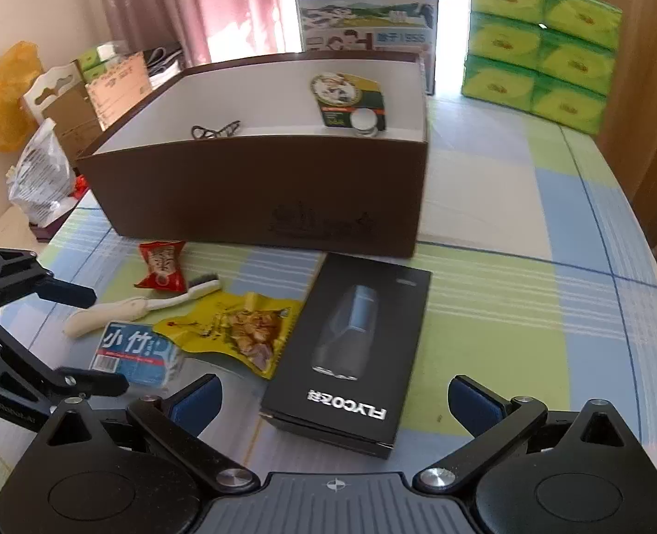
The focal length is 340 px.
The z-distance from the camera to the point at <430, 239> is 31.7 cm.
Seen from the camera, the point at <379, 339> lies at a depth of 20.5 cm.
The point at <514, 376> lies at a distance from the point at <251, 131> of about 46.2 cm.
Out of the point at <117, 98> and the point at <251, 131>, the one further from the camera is the point at <117, 98>.
